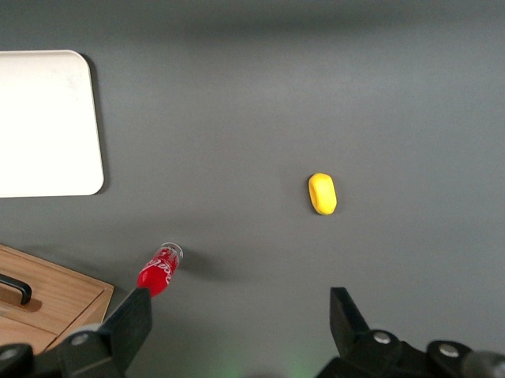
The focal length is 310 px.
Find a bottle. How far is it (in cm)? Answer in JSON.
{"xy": [155, 276], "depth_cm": 50.6}
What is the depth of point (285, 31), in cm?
54.7
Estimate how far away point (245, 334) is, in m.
0.673
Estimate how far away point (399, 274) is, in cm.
65.0
